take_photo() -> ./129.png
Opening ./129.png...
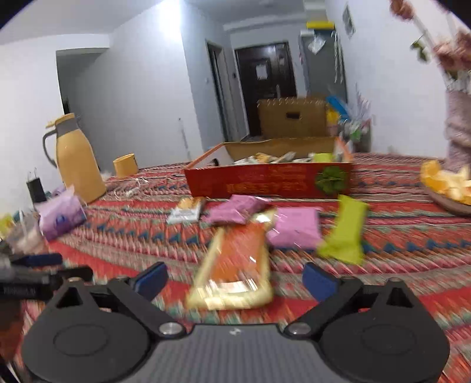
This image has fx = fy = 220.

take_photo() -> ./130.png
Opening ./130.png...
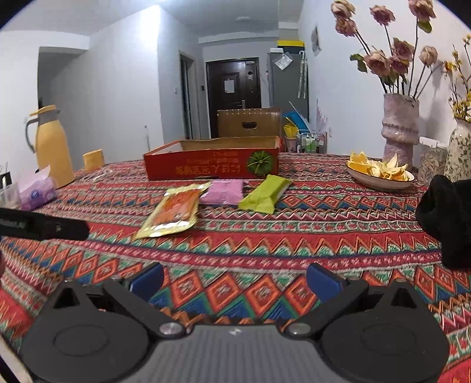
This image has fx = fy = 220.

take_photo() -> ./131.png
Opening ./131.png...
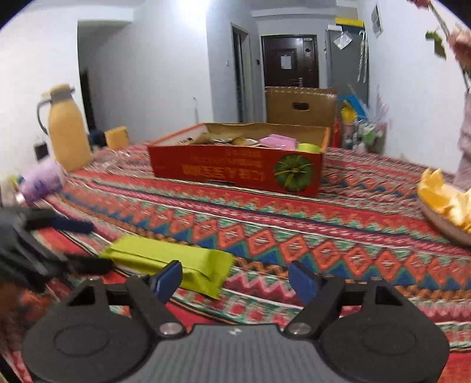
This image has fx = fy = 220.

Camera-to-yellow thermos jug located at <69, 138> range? The scene depth at the yellow thermos jug located at <69, 138> is 53.4 centimetres.
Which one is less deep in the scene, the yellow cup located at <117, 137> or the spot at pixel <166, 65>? Looking at the yellow cup located at <117, 137> and the spot at pixel <166, 65>, what sits nearer the lens is the yellow cup located at <117, 137>.
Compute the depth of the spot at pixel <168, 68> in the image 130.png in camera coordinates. Looking through the camera, the spot at pixel <168, 68> in the image 130.png is about 260.3 centimetres away.
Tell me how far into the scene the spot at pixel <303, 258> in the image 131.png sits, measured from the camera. The spot at pixel <303, 258> in the image 131.png has a depth from the camera of 20.9 centimetres.
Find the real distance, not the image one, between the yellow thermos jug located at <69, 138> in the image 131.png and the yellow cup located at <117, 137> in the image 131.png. The yellow thermos jug located at <69, 138> in the image 131.png and the yellow cup located at <117, 137> in the image 131.png are 21.8 centimetres apart.
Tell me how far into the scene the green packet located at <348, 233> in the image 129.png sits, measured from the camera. The camera is separated from the green packet located at <348, 233> in the image 129.png by 25.4 centimetres.
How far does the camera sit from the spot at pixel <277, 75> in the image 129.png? The spot at pixel <277, 75> in the image 129.png sits 387.9 centimetres from the camera.
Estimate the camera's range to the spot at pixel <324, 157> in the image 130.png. The photo places the spot at pixel <324, 157> in the image 130.png at a depth of 65.6 centimetres.
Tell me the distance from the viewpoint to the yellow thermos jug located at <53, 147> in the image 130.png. The yellow thermos jug located at <53, 147> in the image 130.png sits 53.7 centimetres from the camera.
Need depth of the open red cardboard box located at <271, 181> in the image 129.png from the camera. From the lens, the open red cardboard box located at <271, 181> in the image 129.png is about 39.0 centimetres away.
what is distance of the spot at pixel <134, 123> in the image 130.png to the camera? The camera sees the spot at pixel <134, 123> in the image 130.png at a depth of 269.1 centimetres.
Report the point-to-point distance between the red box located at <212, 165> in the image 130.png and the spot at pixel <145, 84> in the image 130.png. distance from the red box located at <212, 165> in the image 130.png to the spot at pixel <145, 84> in the image 130.png is roughly 280.8 centimetres
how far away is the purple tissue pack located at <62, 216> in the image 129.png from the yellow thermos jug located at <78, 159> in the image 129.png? A straight line from the yellow thermos jug located at <78, 159> in the image 129.png to the purple tissue pack located at <62, 216> in the image 129.png would be 22.2 centimetres long.
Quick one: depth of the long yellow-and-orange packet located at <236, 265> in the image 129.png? From the lens, the long yellow-and-orange packet located at <236, 265> in the image 129.png is about 24.8 centimetres away.
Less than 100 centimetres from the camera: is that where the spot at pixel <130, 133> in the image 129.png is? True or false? False
